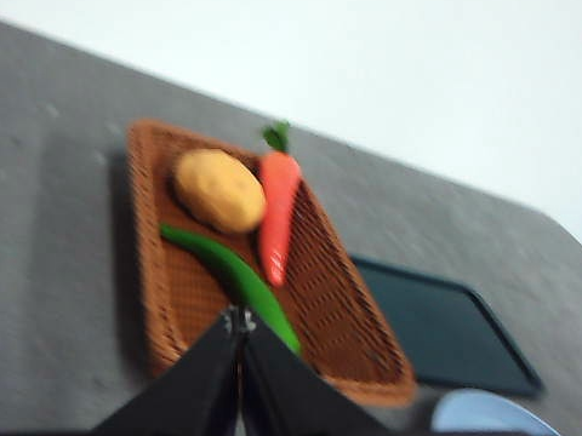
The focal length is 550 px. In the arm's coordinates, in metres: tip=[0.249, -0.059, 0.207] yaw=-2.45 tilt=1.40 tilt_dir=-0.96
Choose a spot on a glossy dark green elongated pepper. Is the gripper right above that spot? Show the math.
Glossy dark green elongated pepper: at (233, 271)
Where the gripper would land: below the picture
Error right in the picture ≈ 0.072 m
Error up in the picture ≈ 0.249 m
Picture right, in the arm's axes = (cos(yaw), sin(yaw)) = (cos(-2.45), sin(-2.45)) = (-0.770, -0.638)
Picture up, in the arm's axes = (-sin(yaw), cos(yaw)) = (0.638, -0.770)
Move = error right · picture right + error up · picture up = 0.072 · (-0.770, -0.638) + 0.249 · (0.638, -0.770) = (0.103, -0.238) m
Target = tip + move = (0.249, -0.059) + (0.103, -0.238) = (0.352, -0.297) m
Distance to move = √(0.103² + (-0.238)²) = 0.259 m
Lined up (within 0.02 m)? 0.259 ≥ 0.02, so no
